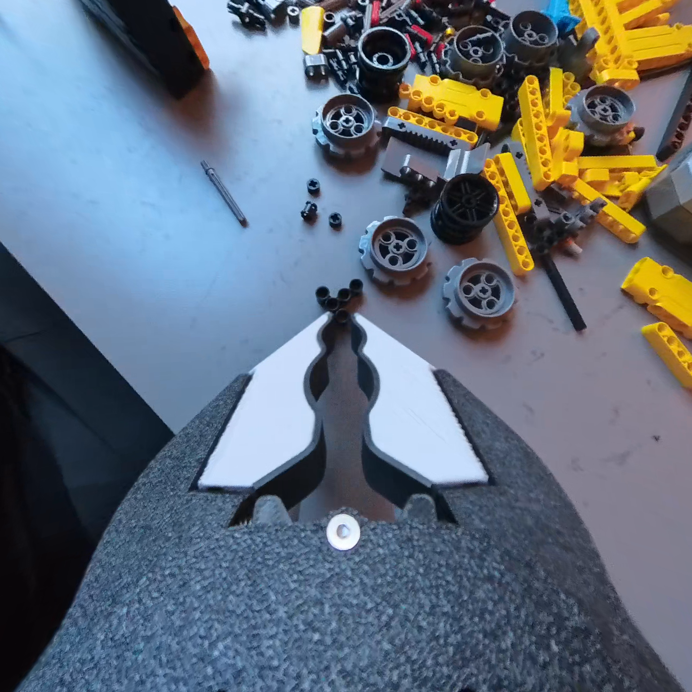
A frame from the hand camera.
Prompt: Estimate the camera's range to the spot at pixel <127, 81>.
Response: From the lens, the spot at pixel <127, 81> is about 177 millimetres away.

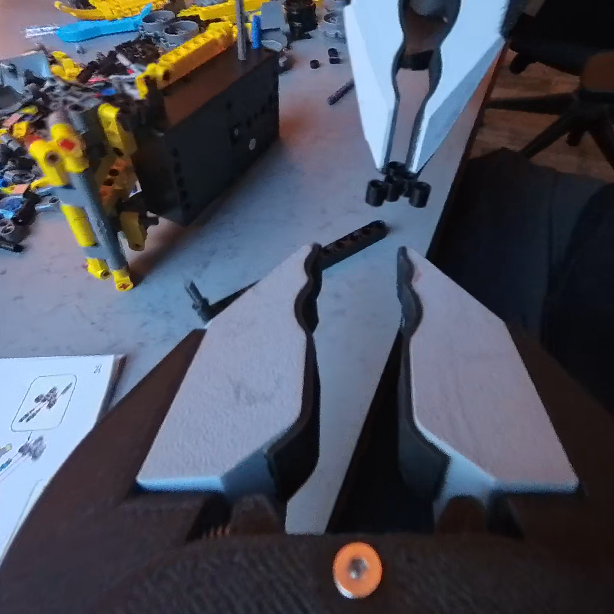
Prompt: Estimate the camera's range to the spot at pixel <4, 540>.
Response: From the lens, the spot at pixel <4, 540> is about 162 millimetres away.

